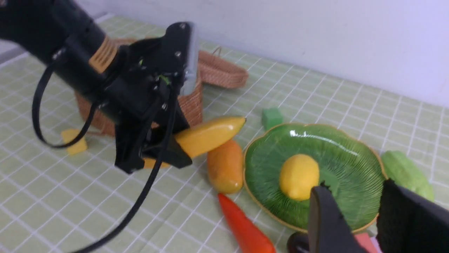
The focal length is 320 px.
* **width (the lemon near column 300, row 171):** 6.4 cm.
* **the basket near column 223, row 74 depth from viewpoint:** 71.1 cm.
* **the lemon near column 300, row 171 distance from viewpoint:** 52.6 cm.
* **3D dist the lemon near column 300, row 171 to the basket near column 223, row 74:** 29.9 cm.
